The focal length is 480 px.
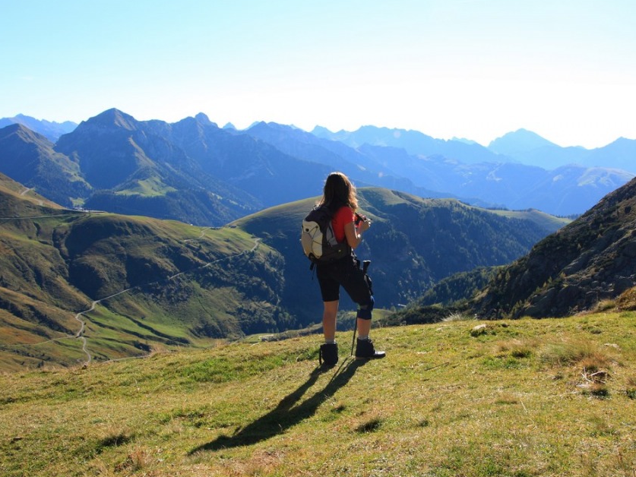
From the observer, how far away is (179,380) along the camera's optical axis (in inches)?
559

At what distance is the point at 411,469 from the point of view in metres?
5.98

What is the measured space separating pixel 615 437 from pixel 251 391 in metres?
8.35

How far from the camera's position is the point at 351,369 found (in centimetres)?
1221

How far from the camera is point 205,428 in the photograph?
9.83 meters

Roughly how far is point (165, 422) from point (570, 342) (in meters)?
9.01

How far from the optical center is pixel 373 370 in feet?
39.1

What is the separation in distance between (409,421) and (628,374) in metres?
4.10

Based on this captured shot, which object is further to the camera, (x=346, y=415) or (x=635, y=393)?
(x=346, y=415)

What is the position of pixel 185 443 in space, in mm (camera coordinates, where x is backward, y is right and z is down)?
(-9056, -2488, 3850)

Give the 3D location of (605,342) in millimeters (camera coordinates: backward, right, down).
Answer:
(-11353, 7031, 2540)

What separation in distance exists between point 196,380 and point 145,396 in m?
1.48

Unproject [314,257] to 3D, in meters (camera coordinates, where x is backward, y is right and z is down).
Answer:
(-11.15, -0.06, 0.46)

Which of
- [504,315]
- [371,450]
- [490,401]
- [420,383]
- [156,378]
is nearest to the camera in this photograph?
[371,450]

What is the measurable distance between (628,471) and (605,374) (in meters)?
4.12

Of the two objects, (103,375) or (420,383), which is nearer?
(420,383)

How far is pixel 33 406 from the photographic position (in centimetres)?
1289

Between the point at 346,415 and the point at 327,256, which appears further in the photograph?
the point at 327,256

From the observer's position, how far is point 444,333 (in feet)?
50.7

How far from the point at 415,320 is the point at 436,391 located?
56.2 metres

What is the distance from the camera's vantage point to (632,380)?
26.1 feet

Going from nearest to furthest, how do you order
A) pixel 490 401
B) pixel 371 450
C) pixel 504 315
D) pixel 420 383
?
pixel 371 450 → pixel 490 401 → pixel 420 383 → pixel 504 315

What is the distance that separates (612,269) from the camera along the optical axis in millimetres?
62761
